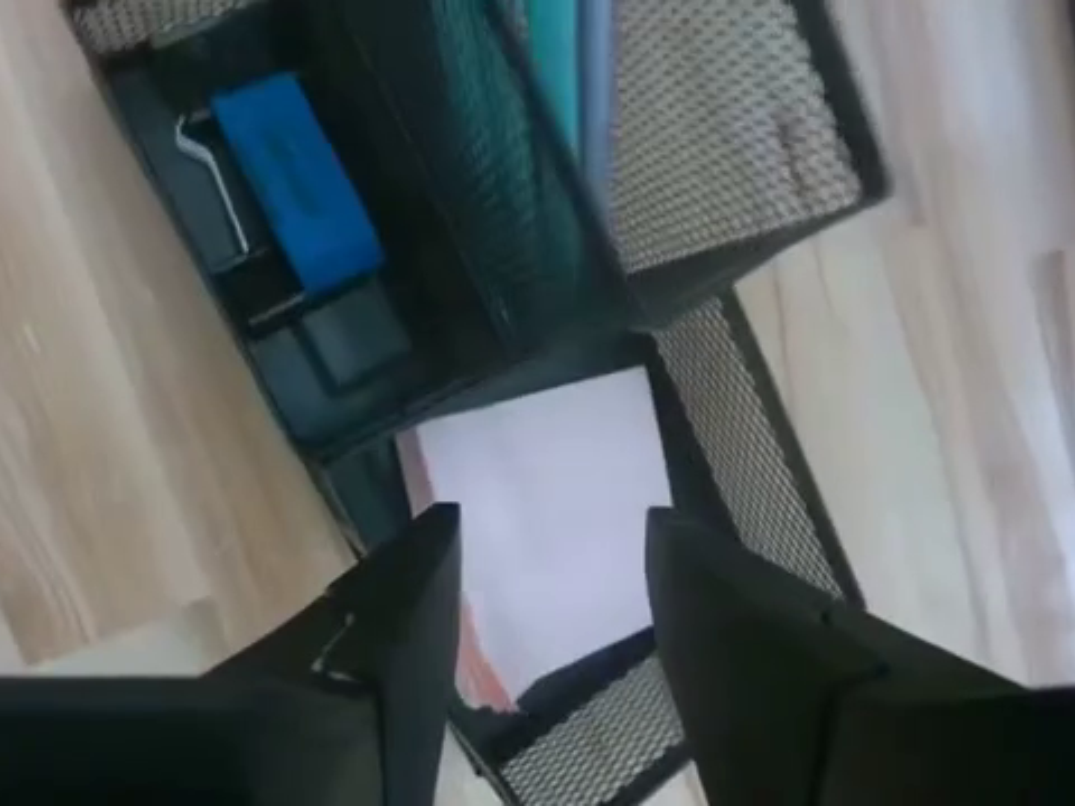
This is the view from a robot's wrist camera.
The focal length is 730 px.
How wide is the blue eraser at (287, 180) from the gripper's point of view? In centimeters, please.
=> 2
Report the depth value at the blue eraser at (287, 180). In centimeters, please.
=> 17
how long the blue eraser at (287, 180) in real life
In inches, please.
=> 2
